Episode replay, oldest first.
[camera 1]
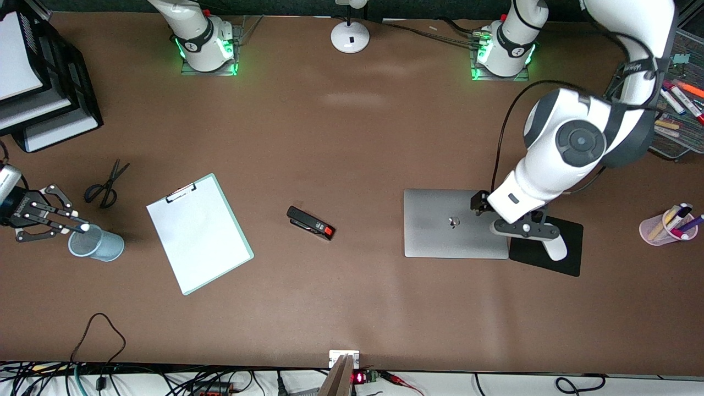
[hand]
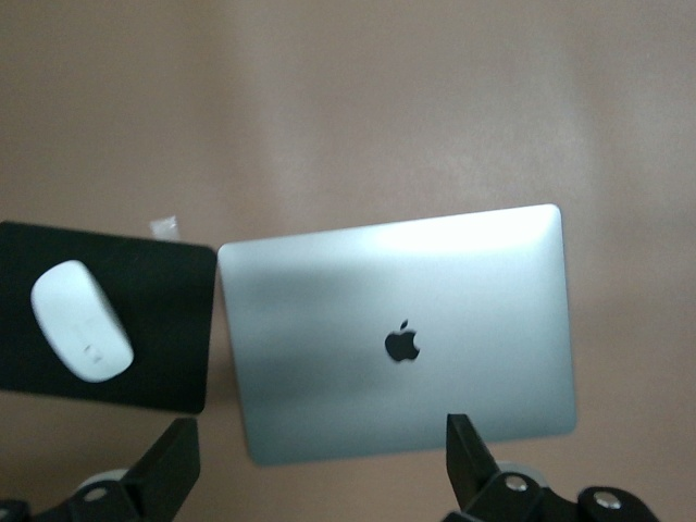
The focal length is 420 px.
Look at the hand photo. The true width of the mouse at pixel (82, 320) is 61 millimetres.
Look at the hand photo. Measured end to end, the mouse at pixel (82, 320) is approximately 112 millimetres.
